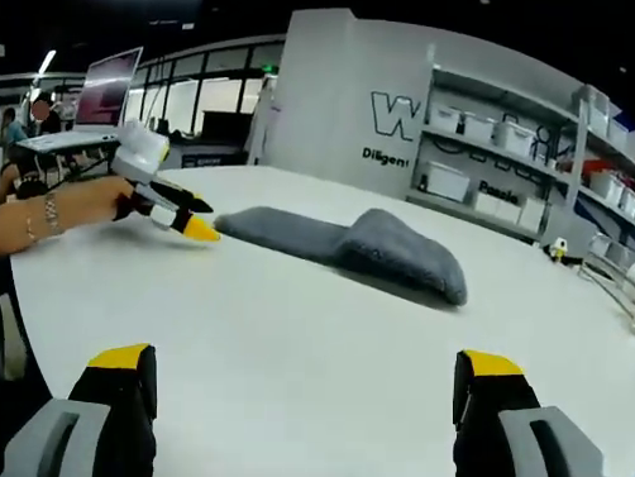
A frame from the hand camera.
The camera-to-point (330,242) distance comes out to 41.7 cm.
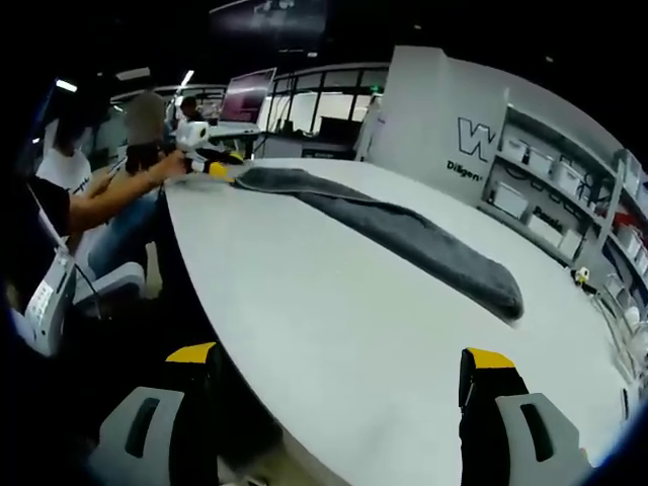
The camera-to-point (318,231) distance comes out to 34.4 cm.
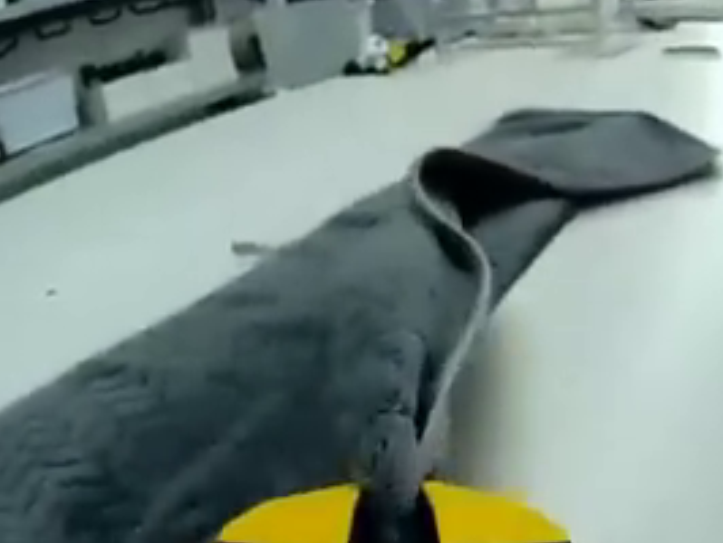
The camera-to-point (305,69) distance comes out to 235.9 cm.
